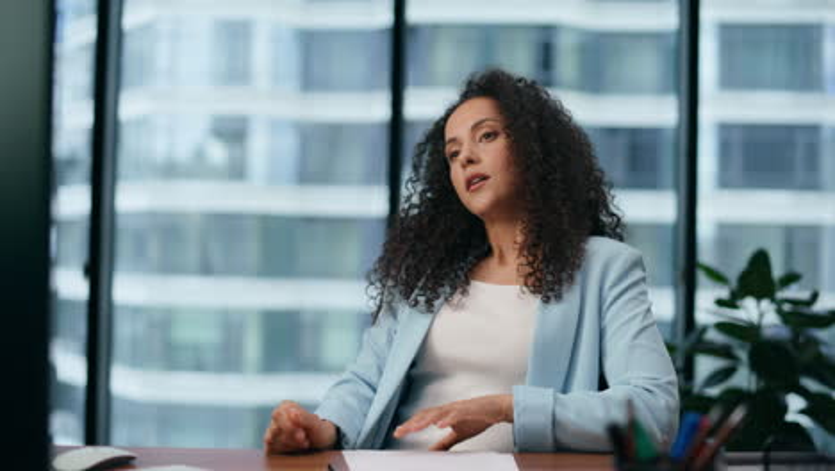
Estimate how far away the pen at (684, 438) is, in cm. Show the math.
Opposite edges: (694, 412), (679, 459)
Actual size parallel to the image plane ≈ 4.7 cm
Size in pixels = √((694 - 679)² + (459 - 412)²) = 49 px
Focal length ≈ 1760 px
Depth = focal length · actual size / size in pixels = 1760 · 4.7 / 49 = 168.8 cm
